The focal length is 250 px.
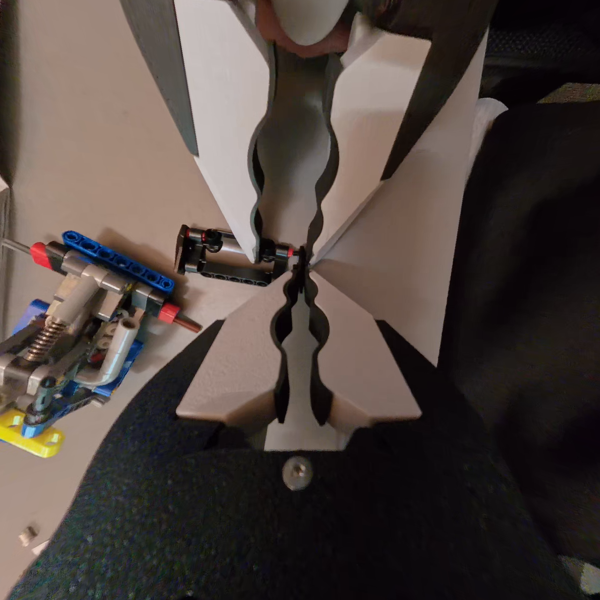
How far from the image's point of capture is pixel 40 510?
177mm

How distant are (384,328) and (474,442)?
0.042 m

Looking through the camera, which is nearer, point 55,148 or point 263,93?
point 263,93

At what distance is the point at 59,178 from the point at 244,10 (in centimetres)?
13.5

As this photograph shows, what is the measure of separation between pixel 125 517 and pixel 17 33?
218 mm

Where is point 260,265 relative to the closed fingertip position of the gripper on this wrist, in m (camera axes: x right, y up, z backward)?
(-0.024, 0.007, -0.001)

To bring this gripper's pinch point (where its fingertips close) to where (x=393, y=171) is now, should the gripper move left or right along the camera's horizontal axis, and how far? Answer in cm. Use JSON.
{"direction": "right", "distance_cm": 3.6}

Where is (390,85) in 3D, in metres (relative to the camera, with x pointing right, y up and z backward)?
(0.027, 0.065, -0.076)

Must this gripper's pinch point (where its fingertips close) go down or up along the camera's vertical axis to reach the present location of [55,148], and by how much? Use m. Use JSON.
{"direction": "up", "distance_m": 0.067}

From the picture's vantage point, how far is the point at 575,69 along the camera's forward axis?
0.172 m

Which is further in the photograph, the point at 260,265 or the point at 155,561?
the point at 260,265

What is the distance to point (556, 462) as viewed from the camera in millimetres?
149

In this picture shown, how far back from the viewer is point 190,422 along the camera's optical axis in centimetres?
6.3

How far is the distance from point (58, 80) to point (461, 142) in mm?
221

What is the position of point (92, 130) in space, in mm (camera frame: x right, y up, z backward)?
(-112, 91, -135)

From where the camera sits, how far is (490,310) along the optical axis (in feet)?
0.546

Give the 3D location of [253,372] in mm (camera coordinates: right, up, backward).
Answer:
(-14, -22, -76)

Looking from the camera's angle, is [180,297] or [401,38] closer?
[401,38]

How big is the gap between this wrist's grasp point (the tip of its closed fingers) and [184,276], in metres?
0.070

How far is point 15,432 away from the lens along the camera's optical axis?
0.100m

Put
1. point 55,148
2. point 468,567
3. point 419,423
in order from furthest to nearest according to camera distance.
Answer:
point 55,148
point 419,423
point 468,567

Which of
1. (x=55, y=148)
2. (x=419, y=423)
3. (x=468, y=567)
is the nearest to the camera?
(x=468, y=567)

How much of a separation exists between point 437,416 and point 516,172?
18.7 centimetres

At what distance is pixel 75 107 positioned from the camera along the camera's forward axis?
0.436ft

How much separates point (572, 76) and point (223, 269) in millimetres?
278

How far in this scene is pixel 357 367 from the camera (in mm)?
78

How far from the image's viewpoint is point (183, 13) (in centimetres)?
6.5
